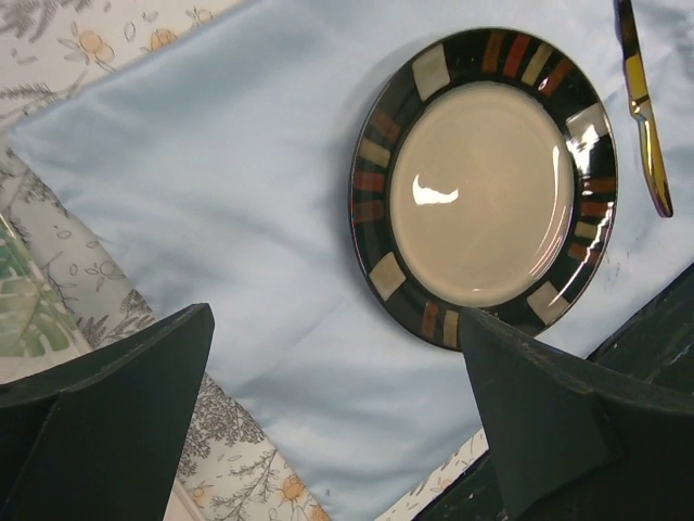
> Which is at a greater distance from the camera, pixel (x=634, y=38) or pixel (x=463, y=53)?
pixel (x=634, y=38)
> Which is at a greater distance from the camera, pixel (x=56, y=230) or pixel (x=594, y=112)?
pixel (x=594, y=112)
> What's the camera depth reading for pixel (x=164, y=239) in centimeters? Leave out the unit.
25.6
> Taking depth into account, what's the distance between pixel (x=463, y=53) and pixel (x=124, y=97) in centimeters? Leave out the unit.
21.1
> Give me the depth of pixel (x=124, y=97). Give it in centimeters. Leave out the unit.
23.8
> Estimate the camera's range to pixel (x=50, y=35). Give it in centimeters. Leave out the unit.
22.4
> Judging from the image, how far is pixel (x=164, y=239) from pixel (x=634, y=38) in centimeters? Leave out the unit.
39.4
